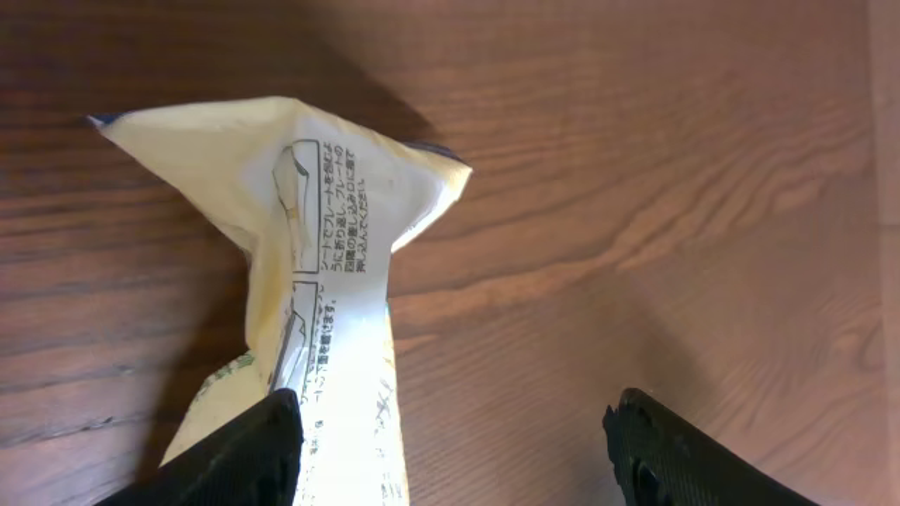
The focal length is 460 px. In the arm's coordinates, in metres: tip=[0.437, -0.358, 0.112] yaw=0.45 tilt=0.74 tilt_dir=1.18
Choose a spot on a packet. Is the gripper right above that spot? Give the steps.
Packet: at (317, 191)
Going straight down, the gripper lands at: (376, 377)
Offset right in the picture ~ -0.016 m
Offset up in the picture ~ 0.050 m
Picture right, in the arm's axes = (cos(yaw), sin(yaw)) = (cos(0.45), sin(0.45)) = (0.900, 0.435)
Picture up, in the arm's axes = (-sin(yaw), cos(yaw)) = (-0.435, 0.900)
Move = offset right * picture right + offset up * picture up = -0.016 * (0.900, 0.435) + 0.050 * (-0.435, 0.900) = (-0.036, 0.038) m
New position = tip + move = (0.437, -0.358) + (-0.036, 0.038) = (0.401, -0.320) m
Length of the move = sqrt((-0.036)**2 + 0.038**2) = 0.052 m
Lined up (within 0.02 m)? 0.052 >= 0.02, so no
